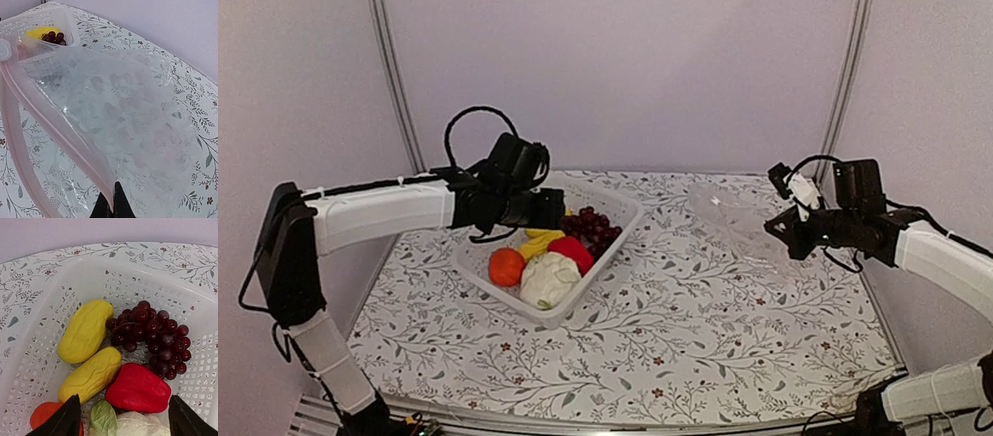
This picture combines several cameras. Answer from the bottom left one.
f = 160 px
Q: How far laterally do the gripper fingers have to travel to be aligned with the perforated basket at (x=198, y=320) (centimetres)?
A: right: 12 cm
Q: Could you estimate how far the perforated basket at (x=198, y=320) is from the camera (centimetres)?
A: 23 cm
